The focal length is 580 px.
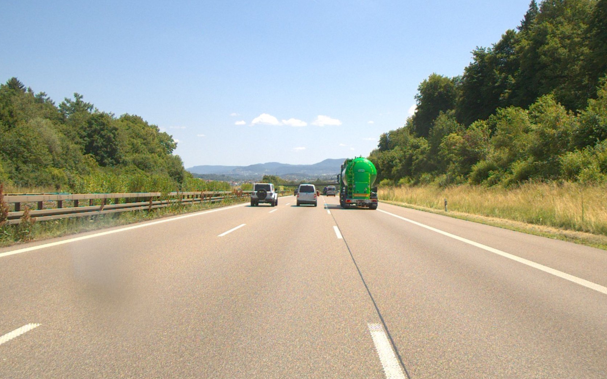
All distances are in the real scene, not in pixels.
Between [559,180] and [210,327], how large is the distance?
29772 millimetres

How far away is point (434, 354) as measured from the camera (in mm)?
5294

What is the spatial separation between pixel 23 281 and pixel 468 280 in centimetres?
700

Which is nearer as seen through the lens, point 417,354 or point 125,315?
point 417,354

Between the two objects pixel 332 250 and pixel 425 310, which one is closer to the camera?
pixel 425 310

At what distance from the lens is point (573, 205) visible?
24.0 meters

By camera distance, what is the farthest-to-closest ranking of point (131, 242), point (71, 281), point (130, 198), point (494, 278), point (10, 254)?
point (130, 198) > point (131, 242) > point (10, 254) > point (494, 278) > point (71, 281)

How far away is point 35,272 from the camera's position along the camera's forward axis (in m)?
10.1

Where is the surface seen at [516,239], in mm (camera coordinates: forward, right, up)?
(17633, 6474, -1458)

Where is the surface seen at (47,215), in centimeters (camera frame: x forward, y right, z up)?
(1732, -750, -73)

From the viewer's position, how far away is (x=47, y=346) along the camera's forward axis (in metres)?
5.50

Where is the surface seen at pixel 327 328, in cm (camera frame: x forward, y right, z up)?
(627, 26, -142)

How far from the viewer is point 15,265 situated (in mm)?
10896

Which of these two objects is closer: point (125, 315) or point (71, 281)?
point (125, 315)

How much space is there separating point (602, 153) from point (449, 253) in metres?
19.2

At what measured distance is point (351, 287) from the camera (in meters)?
8.76

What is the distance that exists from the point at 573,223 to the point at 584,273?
13.9 m

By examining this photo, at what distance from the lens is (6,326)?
6325 mm

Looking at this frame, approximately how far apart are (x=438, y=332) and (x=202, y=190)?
3470cm

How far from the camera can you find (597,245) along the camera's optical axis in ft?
52.3

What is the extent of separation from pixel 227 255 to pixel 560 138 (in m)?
29.6

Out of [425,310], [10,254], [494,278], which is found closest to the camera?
[425,310]

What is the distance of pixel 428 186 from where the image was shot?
65.7m
